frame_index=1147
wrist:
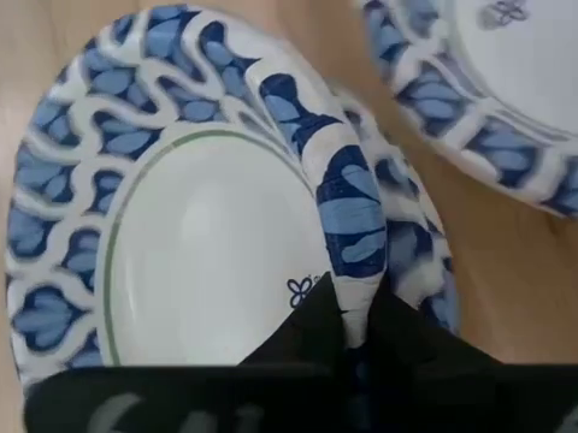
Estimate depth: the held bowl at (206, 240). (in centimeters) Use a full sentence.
The distance from the camera to the held bowl at (206, 240) is 16.4 centimeters.

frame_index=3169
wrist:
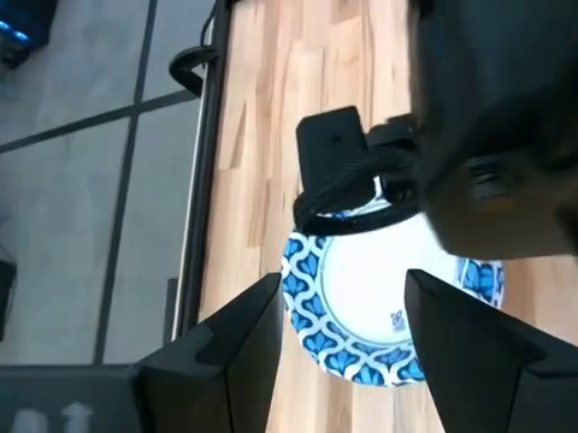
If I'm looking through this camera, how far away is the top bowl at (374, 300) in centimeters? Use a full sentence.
From the lens, the top bowl at (374, 300) is about 37.0 centimeters away.

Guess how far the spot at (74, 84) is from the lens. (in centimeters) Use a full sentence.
The spot at (74, 84) sits 258.3 centimeters from the camera.

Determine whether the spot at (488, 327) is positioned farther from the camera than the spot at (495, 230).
no

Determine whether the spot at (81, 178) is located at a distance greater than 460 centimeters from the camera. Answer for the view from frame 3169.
no

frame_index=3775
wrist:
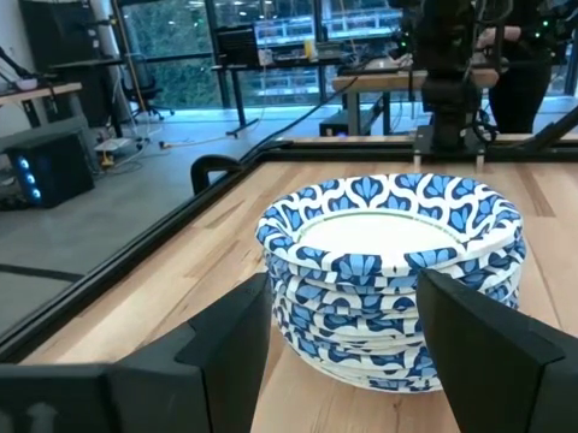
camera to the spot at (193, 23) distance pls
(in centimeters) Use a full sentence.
As far as I can tell, the spot at (193, 23) is 411.5 centimeters from the camera.

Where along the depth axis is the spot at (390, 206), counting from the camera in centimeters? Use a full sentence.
The range from the camera to the spot at (390, 206) is 34.3 centimeters.

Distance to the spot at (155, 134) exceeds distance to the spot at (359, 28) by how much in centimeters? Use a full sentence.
Compared with the spot at (359, 28), the spot at (155, 134) is farther from the lens by 133.2 centimeters.

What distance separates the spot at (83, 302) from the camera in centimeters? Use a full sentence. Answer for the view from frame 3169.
From the lens, the spot at (83, 302) is about 200.9 centimeters away.

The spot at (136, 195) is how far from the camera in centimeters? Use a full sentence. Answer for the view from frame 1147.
The spot at (136, 195) sits 17.6 centimeters from the camera.

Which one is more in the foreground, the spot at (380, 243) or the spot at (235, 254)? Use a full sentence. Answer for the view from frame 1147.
Looking at the spot at (380, 243) and the spot at (235, 254), the camera sits closer to the spot at (380, 243).

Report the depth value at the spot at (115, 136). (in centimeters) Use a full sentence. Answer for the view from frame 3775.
The range from the camera to the spot at (115, 136) is 427.1 centimeters.

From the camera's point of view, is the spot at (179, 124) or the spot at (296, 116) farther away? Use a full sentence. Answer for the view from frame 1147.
Given the spot at (296, 116) and the spot at (179, 124), the farther one from the lens is the spot at (179, 124).

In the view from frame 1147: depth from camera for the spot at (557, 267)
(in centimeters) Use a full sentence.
The spot at (557, 267) has a depth from the camera of 13.4 centimeters.

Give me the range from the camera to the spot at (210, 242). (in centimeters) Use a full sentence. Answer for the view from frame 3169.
The depth at the spot at (210, 242) is 55.6 centimeters.

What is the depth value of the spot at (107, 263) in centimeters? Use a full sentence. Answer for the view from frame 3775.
Seen from the camera, the spot at (107, 263) lies at a depth of 46.8 centimeters.

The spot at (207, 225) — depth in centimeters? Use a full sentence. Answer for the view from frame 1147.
In camera coordinates, the spot at (207, 225) has a depth of 16.3 centimeters.

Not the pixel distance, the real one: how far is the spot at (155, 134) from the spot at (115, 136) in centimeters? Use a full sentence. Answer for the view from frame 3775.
From the spot at (155, 134) to the spot at (115, 136) it is 54.3 centimeters.

